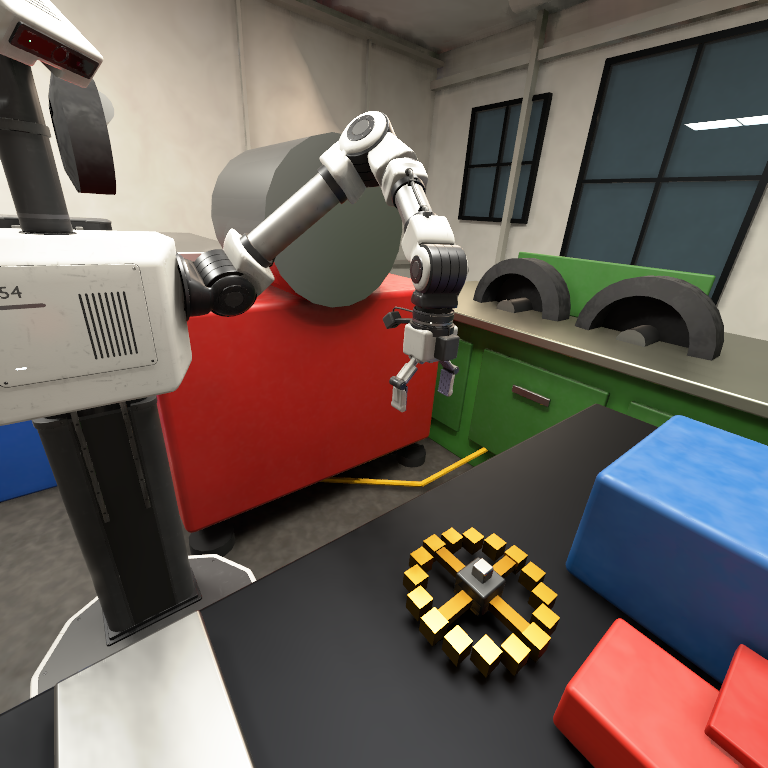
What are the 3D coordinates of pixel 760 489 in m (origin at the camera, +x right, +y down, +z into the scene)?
(0.577, 0.162, 0.580)

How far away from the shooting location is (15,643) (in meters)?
1.238

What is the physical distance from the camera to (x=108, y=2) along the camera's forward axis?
2628 millimetres

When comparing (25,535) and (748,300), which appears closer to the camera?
(25,535)

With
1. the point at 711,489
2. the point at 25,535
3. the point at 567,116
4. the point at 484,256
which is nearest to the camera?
the point at 711,489

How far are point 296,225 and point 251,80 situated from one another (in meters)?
3.633

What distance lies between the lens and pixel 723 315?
9.360 ft

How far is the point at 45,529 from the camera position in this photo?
166.5 centimetres

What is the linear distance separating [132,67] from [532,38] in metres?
3.415

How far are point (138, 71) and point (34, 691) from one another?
377.6 centimetres

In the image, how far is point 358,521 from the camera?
71.57 inches

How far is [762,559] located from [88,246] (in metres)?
1.006

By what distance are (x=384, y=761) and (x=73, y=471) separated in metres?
0.814

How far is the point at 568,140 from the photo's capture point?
343.5cm

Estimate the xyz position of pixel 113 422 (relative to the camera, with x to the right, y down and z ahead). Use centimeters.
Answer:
(-59.6, 8.5, 83.4)

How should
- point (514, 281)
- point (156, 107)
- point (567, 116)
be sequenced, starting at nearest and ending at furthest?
point (514, 281) → point (156, 107) → point (567, 116)

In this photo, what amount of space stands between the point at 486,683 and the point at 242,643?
34.4 cm

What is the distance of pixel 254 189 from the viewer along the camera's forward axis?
1211 mm

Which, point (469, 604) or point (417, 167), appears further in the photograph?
point (417, 167)

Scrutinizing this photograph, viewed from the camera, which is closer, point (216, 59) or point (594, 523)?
point (594, 523)

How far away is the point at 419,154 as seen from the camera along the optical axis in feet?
15.129

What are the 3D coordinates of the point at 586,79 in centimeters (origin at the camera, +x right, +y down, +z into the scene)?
(172.7, -259.6, 322.7)

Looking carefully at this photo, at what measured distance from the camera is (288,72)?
135.73 inches
